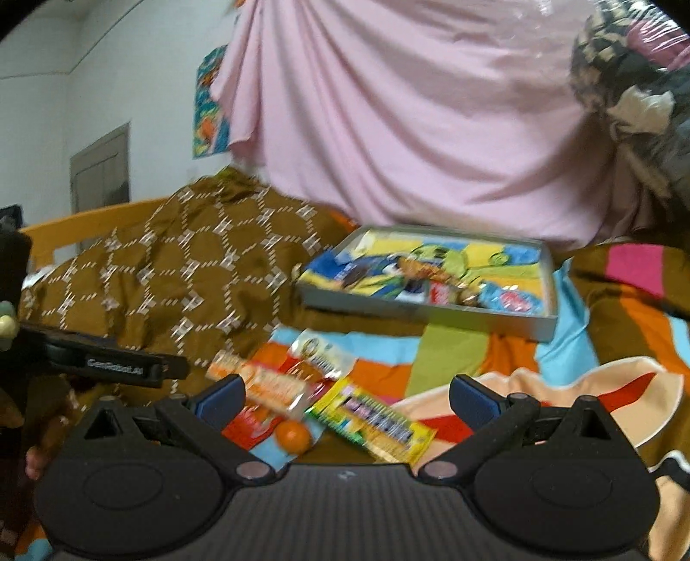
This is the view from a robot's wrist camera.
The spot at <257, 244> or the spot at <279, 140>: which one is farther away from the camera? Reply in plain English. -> That's the spot at <279, 140>.
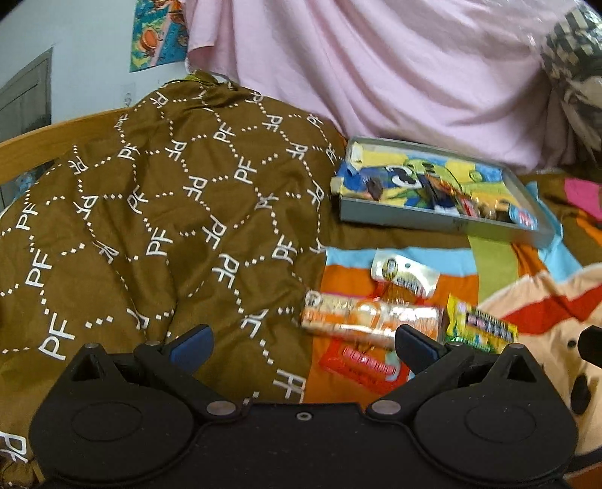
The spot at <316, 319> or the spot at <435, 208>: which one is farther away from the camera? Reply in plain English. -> That's the spot at <435, 208>.
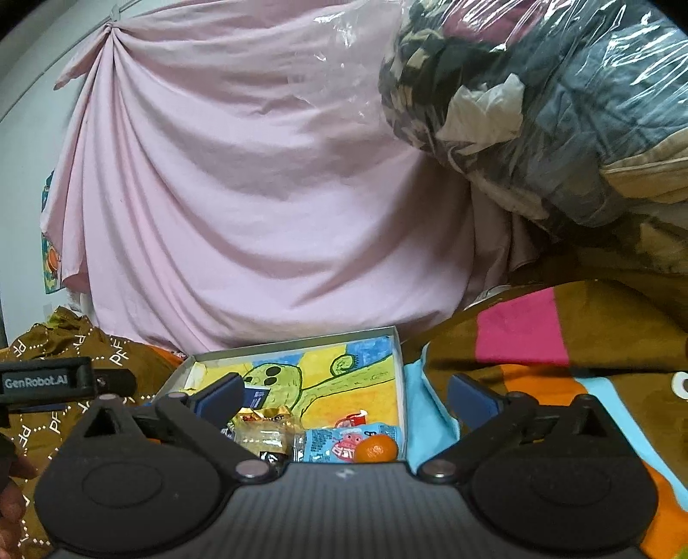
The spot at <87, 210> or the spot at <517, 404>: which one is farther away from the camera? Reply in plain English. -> That's the spot at <87, 210>.
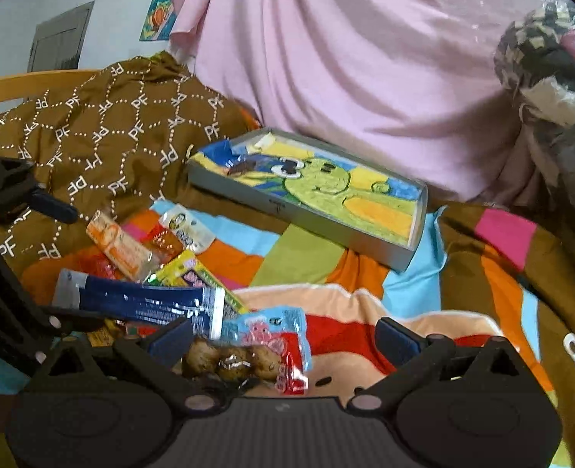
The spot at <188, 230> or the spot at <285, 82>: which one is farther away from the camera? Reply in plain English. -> That's the spot at <285, 82>.
